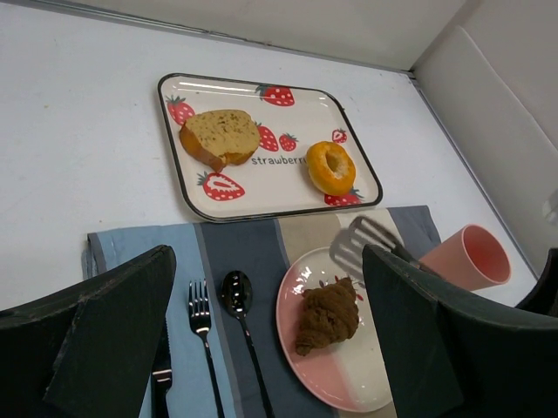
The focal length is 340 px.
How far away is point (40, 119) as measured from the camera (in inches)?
16.29

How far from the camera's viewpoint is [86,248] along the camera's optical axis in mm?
364

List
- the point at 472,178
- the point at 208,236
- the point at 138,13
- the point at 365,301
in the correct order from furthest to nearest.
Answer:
the point at 472,178 → the point at 138,13 → the point at 365,301 → the point at 208,236

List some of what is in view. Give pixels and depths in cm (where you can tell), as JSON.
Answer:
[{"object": "pink-and-white plate", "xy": [349, 383], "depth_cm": 40.9}, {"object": "pink cup", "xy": [466, 257], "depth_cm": 43.3}, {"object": "strawberry tray", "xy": [279, 186], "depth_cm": 52.2}, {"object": "tan-yellow loaf slice", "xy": [219, 138], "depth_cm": 48.7}, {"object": "striped placemat", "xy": [253, 244], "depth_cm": 44.8}, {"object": "orange ring donut", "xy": [331, 166]}]

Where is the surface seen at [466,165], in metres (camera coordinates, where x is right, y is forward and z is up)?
(0.441, 0.810, 0.115)

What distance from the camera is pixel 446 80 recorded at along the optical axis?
894mm

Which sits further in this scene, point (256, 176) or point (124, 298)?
point (256, 176)

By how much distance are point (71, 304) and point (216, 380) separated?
31.3cm

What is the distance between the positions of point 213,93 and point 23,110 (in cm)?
26.1

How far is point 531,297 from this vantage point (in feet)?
1.007

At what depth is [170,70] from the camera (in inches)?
21.60

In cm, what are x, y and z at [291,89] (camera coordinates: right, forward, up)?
(1.9, 64.2, 23.5)

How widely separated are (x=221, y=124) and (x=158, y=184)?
0.132m

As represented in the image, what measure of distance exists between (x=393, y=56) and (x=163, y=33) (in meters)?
0.596

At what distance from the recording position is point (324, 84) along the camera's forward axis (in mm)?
721

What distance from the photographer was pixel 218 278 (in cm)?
40.6

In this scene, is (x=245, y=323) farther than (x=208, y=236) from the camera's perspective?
No

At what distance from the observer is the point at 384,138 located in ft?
2.348
